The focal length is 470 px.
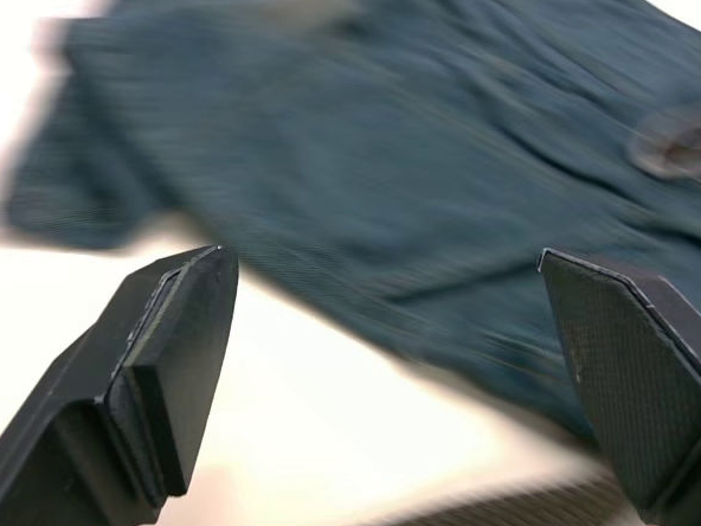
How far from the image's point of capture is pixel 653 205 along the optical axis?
9.82 inches

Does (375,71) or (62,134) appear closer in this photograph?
(62,134)

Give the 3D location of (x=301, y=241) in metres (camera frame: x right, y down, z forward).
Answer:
(-0.022, -0.010, 0.205)

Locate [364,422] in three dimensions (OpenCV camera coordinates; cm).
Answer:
(0.5, 6.0, 17.4)

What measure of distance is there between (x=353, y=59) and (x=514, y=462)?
238 mm

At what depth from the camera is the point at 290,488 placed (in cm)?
15.6

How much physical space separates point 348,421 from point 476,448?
5.0 centimetres

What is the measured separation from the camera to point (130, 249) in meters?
0.20

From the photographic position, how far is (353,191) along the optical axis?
0.23 metres

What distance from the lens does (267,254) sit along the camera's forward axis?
199 mm

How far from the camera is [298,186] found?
0.22 meters

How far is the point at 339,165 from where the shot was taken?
9.24 inches

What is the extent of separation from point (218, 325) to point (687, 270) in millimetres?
230

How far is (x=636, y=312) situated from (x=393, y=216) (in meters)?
0.16

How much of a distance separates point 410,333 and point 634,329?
0.12m

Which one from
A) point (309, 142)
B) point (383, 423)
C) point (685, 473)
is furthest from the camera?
point (309, 142)

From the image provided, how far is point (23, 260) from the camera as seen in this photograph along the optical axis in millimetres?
189

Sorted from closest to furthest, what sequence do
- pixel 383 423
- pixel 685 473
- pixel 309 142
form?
pixel 685 473, pixel 383 423, pixel 309 142

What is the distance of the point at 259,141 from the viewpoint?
0.23 metres

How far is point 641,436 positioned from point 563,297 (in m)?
0.03

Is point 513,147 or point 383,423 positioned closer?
point 383,423

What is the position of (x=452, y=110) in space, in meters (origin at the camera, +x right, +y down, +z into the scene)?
(0.059, -0.088, 0.268)

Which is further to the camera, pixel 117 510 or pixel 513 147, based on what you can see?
pixel 513 147
